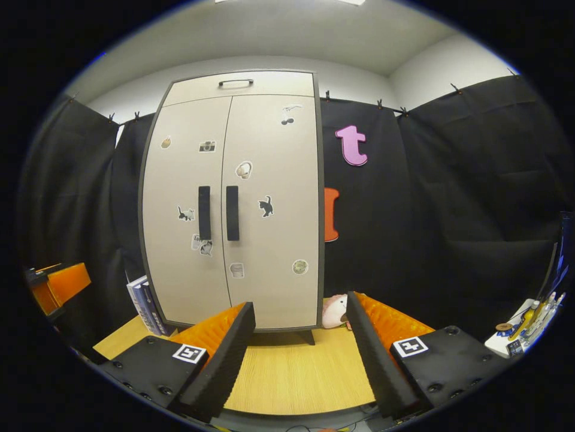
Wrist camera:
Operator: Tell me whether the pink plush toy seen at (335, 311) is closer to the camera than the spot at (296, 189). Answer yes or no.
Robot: No
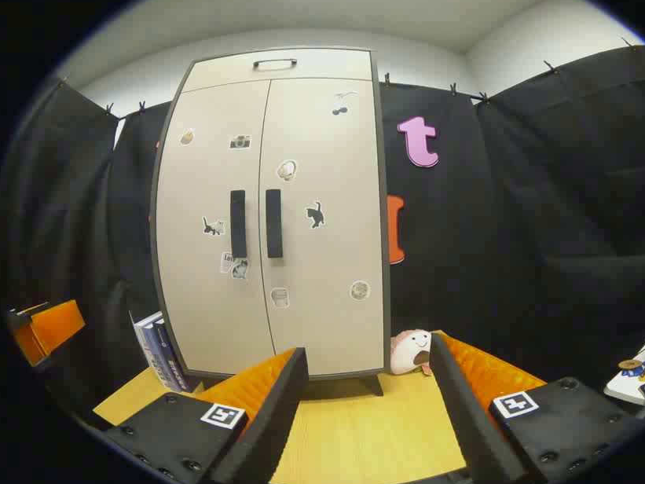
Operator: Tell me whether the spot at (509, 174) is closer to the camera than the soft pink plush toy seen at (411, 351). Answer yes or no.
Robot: No
